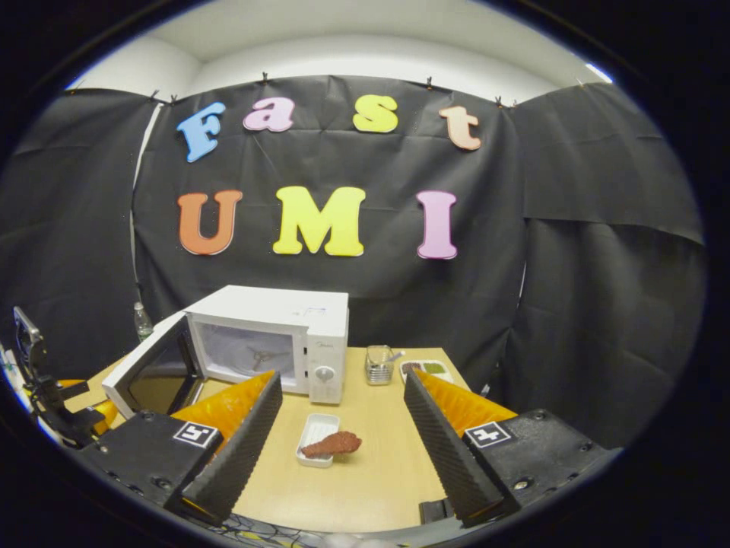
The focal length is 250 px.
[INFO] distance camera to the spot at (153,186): 29.5 in
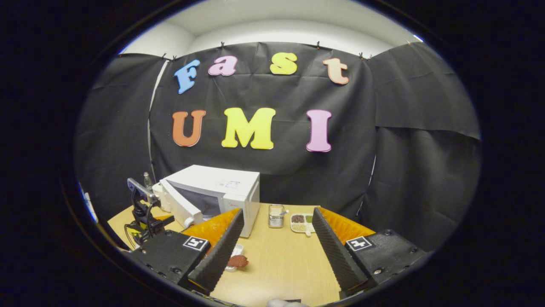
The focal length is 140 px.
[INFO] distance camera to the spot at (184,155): 35.2 in
